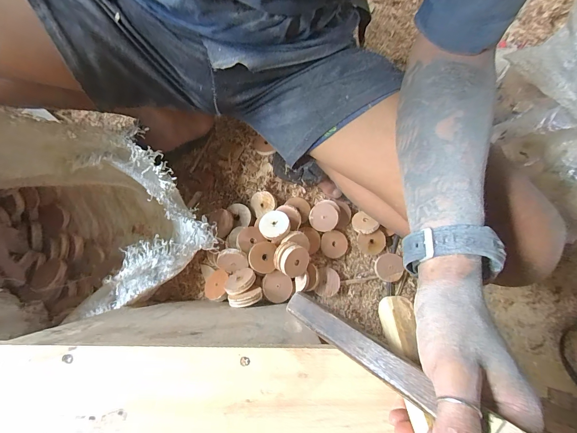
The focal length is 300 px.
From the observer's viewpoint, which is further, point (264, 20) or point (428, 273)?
point (264, 20)

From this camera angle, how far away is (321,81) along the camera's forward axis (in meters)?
0.358

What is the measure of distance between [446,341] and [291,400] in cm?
12.6

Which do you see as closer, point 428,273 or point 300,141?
point 428,273

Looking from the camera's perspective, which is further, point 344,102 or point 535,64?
point 535,64

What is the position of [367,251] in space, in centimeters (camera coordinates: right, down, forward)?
(14.7, 6.6, 56.1)

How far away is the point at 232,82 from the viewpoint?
0.364 meters

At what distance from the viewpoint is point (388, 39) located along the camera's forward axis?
68.2 centimetres

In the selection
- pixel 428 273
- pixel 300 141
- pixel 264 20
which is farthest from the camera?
pixel 300 141

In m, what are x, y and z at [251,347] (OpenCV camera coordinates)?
(-0.029, 0.104, 0.238)

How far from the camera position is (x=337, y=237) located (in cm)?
56.3

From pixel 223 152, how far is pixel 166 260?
0.793 feet

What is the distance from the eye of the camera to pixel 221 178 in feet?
1.899

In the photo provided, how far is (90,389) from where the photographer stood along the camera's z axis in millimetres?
229

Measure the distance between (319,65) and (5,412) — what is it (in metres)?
0.435

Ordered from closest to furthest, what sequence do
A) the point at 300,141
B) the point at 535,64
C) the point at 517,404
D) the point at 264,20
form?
the point at 517,404 → the point at 264,20 → the point at 300,141 → the point at 535,64

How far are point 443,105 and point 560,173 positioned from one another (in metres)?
0.356

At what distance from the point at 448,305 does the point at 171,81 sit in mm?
392

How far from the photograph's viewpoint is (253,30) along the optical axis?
30.9cm

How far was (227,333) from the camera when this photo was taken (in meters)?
0.289

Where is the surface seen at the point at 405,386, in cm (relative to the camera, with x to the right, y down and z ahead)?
(7.3, 10.6, 18.7)

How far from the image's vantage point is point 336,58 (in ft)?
1.175

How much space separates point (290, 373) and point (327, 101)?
287 mm
